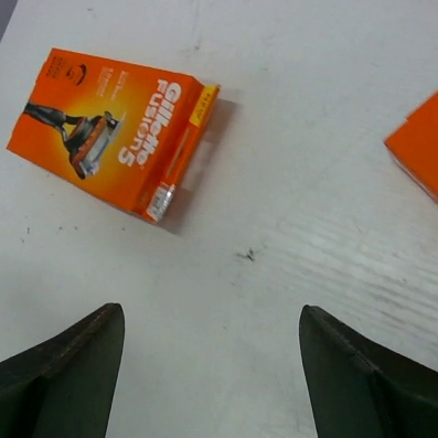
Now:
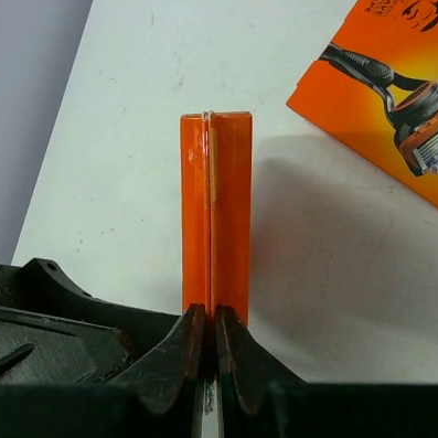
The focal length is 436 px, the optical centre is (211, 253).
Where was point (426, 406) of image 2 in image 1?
on the gripper
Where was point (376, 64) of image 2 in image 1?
out of view
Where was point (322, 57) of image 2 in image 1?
out of view
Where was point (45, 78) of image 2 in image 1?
out of view
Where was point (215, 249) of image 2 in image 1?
out of view
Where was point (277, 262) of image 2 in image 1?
hidden
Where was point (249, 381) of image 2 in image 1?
on the gripper
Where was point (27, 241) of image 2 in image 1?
out of view
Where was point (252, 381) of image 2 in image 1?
on the gripper
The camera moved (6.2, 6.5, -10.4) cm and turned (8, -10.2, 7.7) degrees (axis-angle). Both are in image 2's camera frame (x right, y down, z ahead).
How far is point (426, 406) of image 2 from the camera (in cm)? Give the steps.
Same point in image 1: it moves with the camera, so can't triangulate
Estimated depth: about 3.2 cm
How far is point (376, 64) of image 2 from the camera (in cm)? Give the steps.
Same point in image 1: out of view, so can't triangulate
Estimated depth: about 25.8 cm
